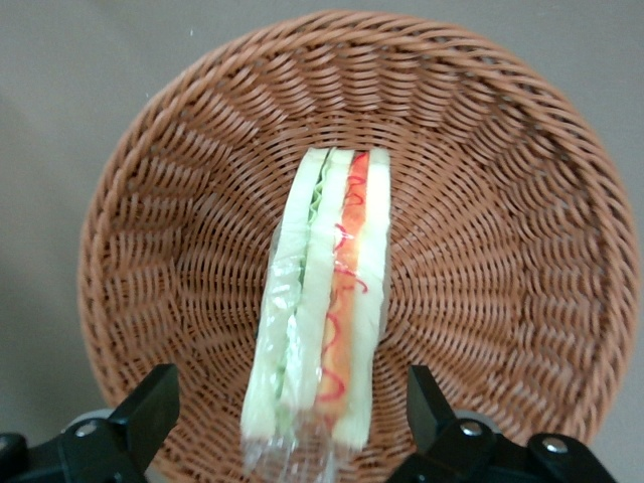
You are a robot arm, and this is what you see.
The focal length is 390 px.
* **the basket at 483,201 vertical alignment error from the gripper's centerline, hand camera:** Up 66 millimeters.
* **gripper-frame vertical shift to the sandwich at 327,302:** Up 31 millimeters.
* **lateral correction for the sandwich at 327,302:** Right.
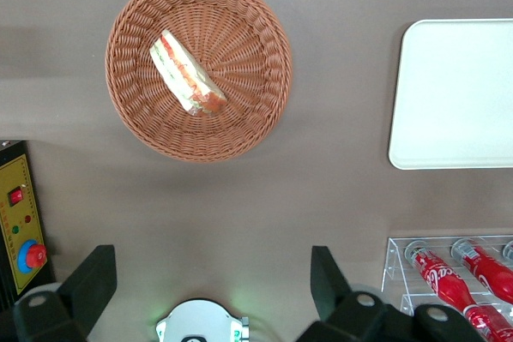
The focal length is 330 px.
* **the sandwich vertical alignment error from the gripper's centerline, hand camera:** Up 99 millimeters.
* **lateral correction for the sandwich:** Left.
